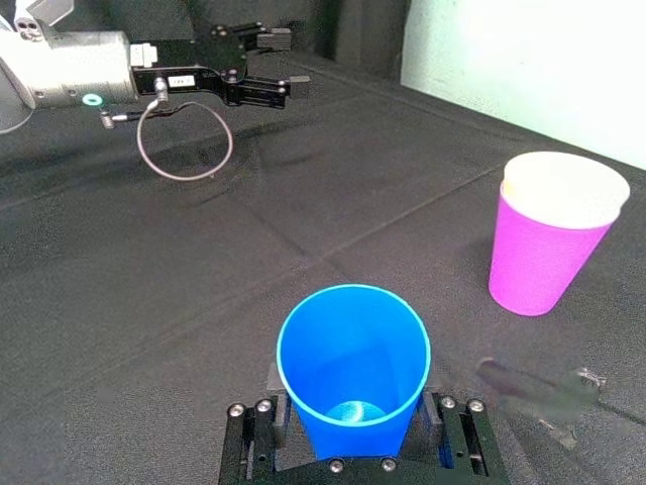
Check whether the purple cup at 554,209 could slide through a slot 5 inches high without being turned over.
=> yes
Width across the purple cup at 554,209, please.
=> 2.2 inches
